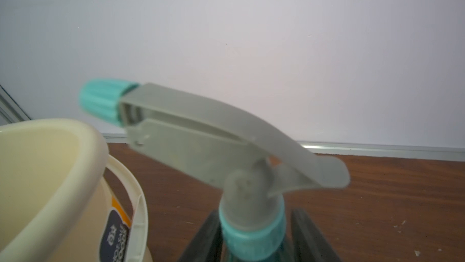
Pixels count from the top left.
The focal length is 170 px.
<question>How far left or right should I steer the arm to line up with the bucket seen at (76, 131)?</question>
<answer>14.5 cm to the left</answer>
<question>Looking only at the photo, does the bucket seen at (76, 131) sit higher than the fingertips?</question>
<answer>yes</answer>
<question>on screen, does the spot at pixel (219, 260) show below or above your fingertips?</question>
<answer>below</answer>
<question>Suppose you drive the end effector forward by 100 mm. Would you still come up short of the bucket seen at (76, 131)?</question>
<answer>no</answer>
